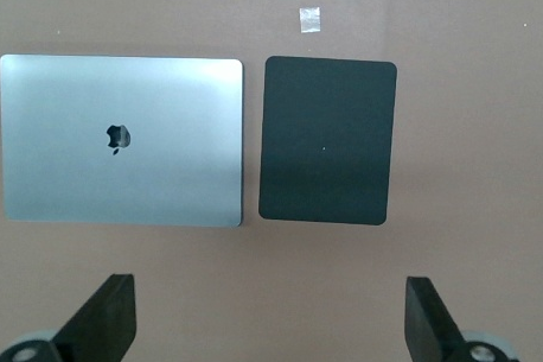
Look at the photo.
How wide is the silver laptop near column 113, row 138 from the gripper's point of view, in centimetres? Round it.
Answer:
Approx. 21 cm
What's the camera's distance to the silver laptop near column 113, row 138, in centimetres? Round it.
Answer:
Approx. 57 cm
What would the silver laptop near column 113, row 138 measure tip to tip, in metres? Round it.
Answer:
Approx. 0.30 m
